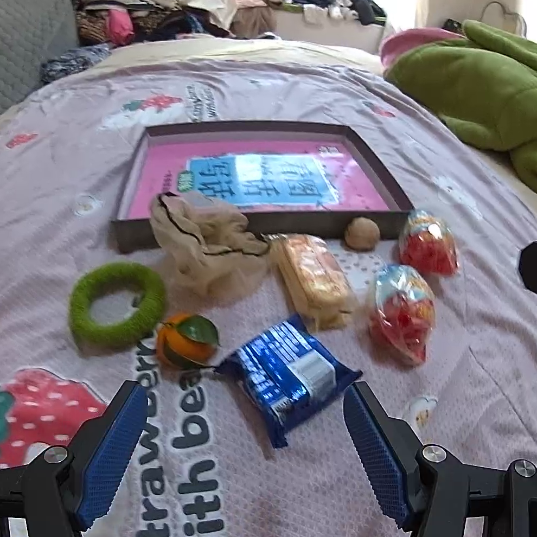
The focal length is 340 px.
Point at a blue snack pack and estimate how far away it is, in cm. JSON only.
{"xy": [285, 370], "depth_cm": 18.6}
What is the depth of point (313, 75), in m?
0.70
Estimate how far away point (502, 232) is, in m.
0.34
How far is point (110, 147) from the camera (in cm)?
42.6
